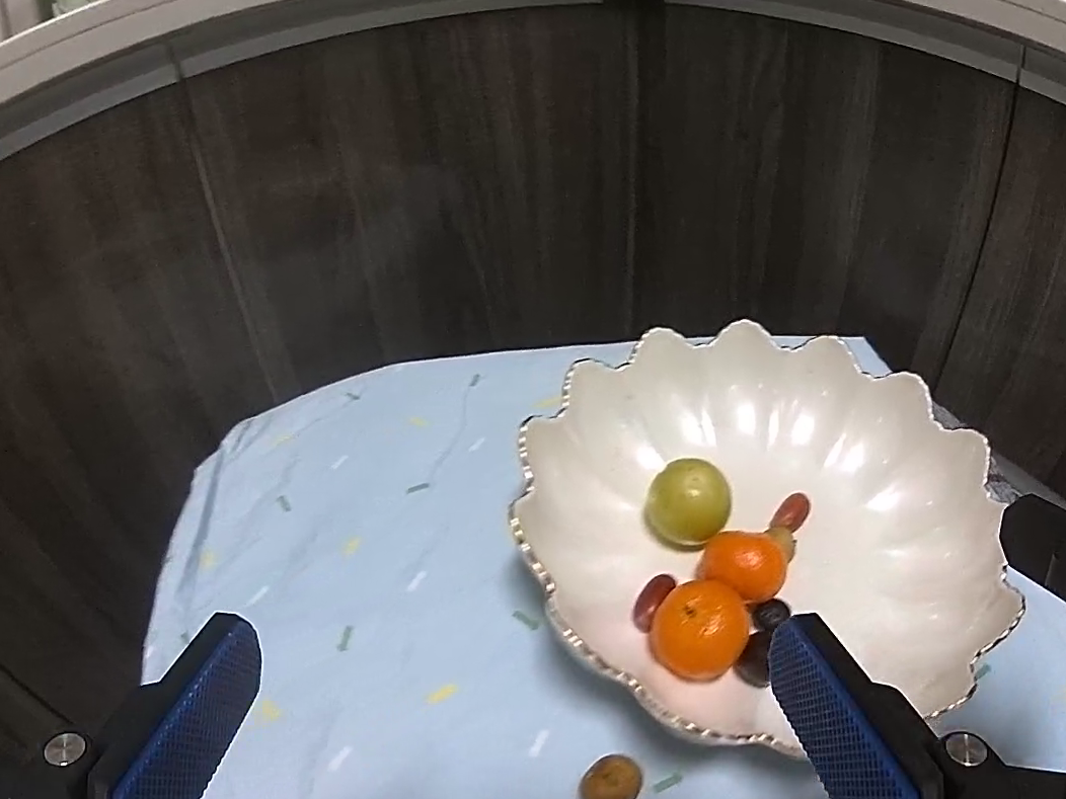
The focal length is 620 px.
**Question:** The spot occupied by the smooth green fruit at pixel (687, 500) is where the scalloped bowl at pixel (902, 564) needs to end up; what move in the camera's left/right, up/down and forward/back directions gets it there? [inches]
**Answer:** Left 5.4 in / up 1.6 in / forward 0.4 in

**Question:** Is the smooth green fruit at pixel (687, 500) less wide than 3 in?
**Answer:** Yes

